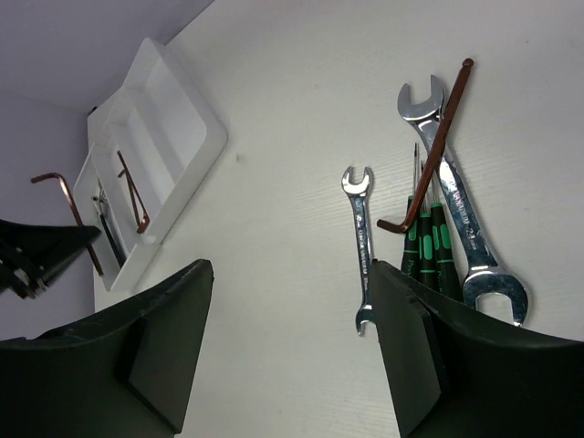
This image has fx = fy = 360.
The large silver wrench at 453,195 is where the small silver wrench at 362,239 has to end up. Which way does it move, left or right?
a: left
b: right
b
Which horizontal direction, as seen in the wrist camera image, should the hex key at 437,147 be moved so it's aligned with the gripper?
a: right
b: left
b
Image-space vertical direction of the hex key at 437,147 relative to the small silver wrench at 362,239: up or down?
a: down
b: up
b
